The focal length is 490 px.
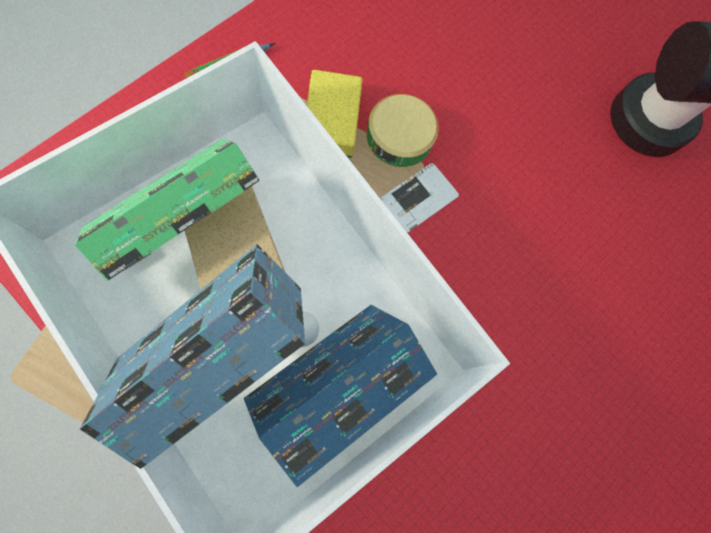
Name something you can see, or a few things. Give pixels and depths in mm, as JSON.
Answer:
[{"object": "card", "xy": [419, 197], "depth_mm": 602}, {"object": "box", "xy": [338, 391], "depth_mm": 433}, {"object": "sponge", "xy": [336, 106], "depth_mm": 586}]

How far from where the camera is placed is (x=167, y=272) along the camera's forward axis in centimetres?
54.7

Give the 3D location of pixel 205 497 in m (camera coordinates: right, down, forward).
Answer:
(-0.147, 0.227, 0.482)

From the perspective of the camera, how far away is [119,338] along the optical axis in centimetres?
52.4

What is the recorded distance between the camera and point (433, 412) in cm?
44.7

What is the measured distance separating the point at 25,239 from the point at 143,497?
0.891 m

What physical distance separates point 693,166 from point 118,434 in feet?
2.417

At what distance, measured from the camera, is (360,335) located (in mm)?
480

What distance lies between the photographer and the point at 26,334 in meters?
1.220

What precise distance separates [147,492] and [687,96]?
50.20 inches

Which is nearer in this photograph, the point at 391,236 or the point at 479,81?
the point at 391,236

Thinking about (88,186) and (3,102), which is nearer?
(88,186)

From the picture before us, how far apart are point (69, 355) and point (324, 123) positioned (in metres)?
0.359

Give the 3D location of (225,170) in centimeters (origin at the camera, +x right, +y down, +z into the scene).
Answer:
(-11.8, -8.8, 44.7)

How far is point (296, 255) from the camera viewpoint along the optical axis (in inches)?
22.28

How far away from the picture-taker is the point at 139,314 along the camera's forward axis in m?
0.532

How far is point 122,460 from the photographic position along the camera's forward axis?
45.98 inches

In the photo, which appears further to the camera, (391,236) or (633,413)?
(633,413)
